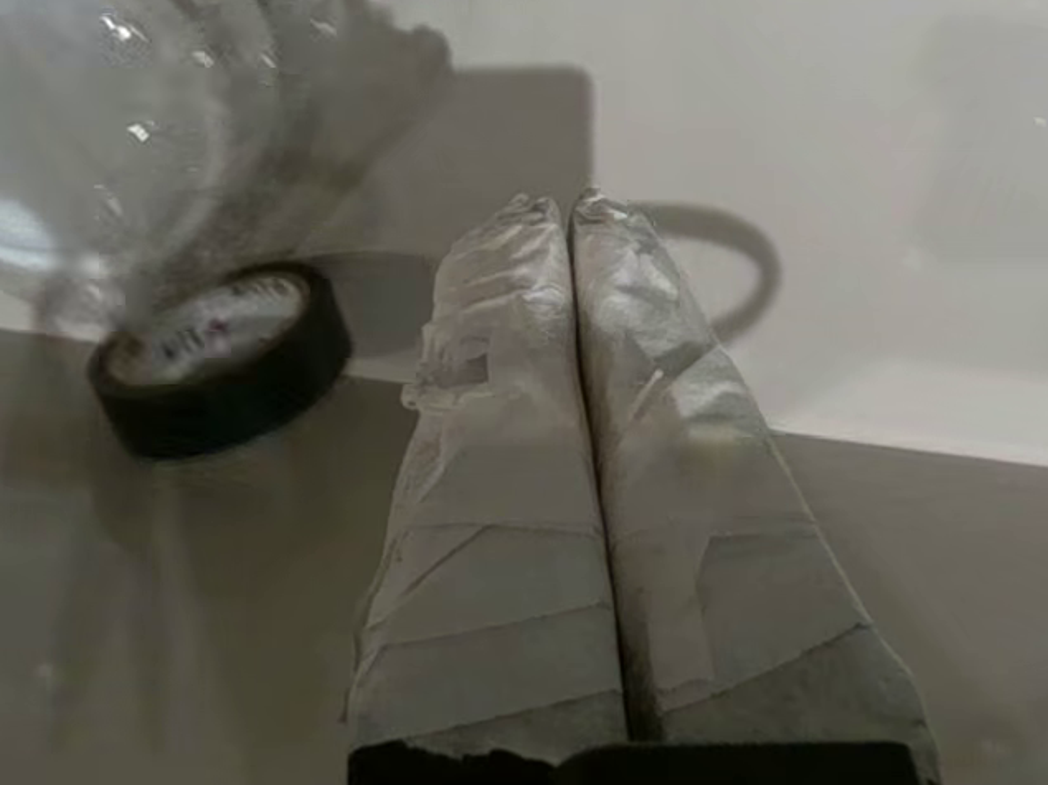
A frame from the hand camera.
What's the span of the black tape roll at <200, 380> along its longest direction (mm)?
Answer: approximately 56 mm
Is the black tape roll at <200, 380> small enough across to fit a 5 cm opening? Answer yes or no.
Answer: yes
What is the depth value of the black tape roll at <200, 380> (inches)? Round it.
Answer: approximately 9 in
